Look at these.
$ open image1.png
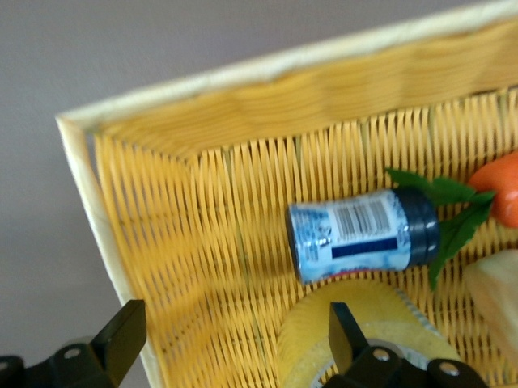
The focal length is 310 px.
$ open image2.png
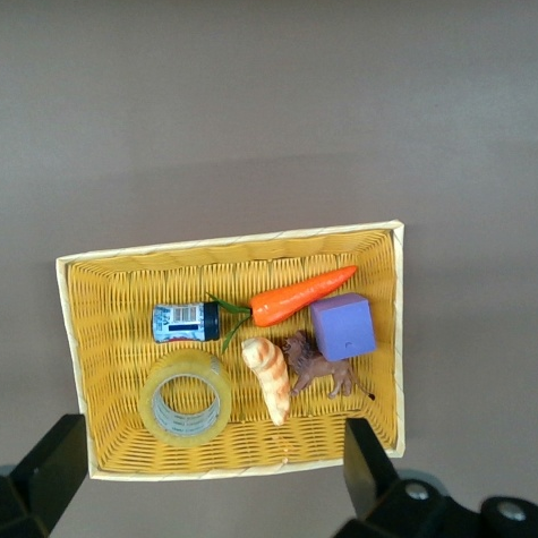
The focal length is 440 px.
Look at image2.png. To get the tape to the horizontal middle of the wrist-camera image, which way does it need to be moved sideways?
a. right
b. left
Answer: a.
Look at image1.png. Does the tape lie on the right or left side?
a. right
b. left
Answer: a.
